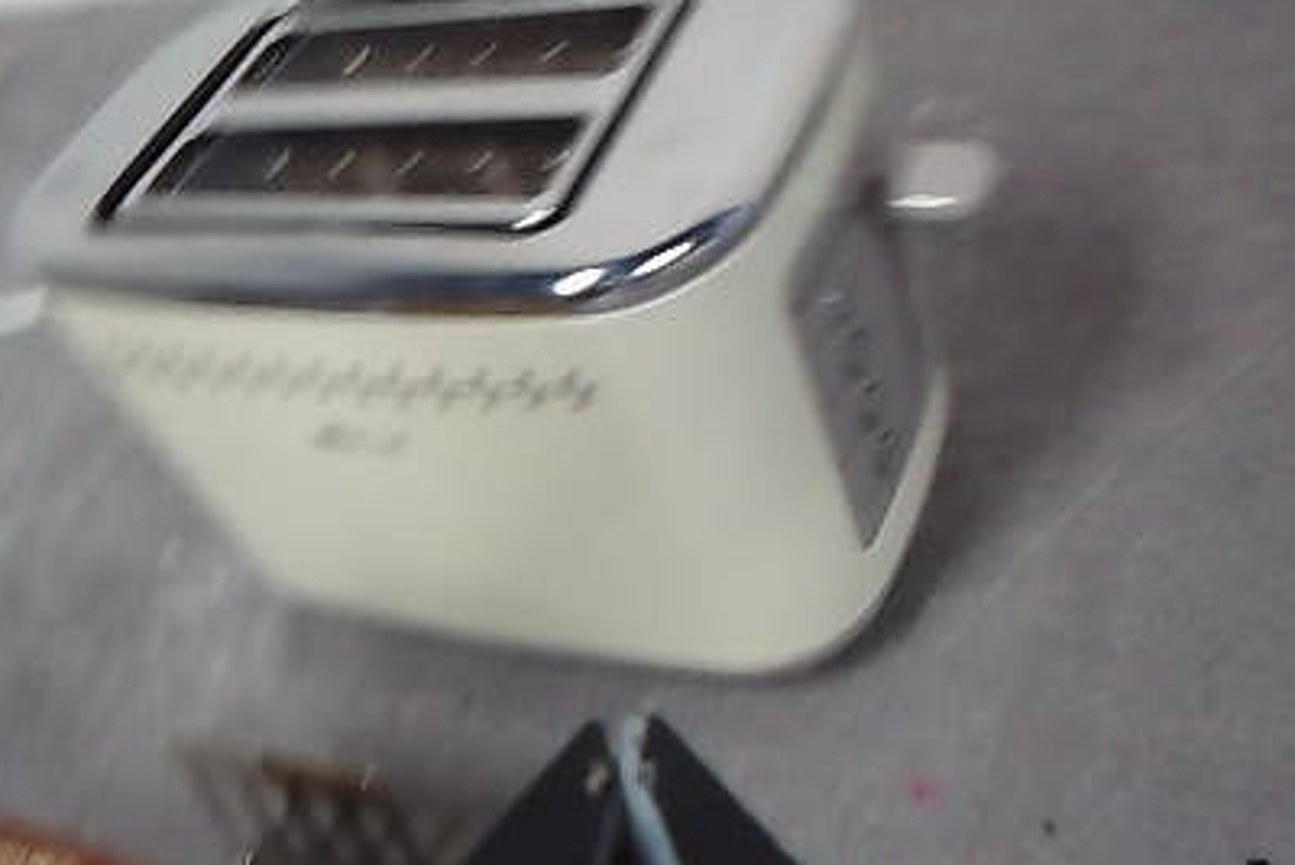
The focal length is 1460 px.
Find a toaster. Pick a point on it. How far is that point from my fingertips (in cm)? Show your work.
Where the fingertips would meet: at (636, 825), depth ≈ 12.3 cm
Toaster: at (487, 276), depth ≈ 35.0 cm
Forward = object depth - fingertip depth = 35.0 - 12.3 = 22.7 cm
Right of the fingertips ≈ -3.4 cm
Down from the fingertips ≈ -7.7 cm
Straight-line distance = sqrt(forward^2 + right^2 + down^2) = sqrt(22.7^2 + (-3.4)^2 + (-7.7)^2) = 24.2 cm
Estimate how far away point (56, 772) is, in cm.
53.6
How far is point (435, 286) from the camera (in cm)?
35.7
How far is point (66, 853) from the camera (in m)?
0.321
